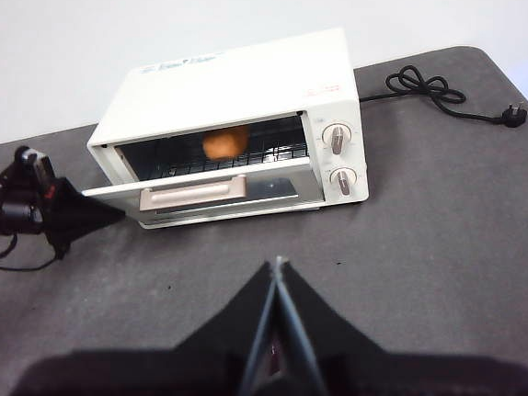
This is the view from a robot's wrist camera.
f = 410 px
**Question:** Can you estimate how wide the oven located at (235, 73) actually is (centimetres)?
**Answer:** Approximately 35.8 cm.

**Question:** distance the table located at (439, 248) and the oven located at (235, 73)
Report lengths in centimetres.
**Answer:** Best guess: 37.7 cm.

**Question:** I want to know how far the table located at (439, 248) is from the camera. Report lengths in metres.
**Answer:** 0.557 m from the camera.

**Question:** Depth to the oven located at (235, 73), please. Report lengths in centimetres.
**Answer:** 60.4 cm.

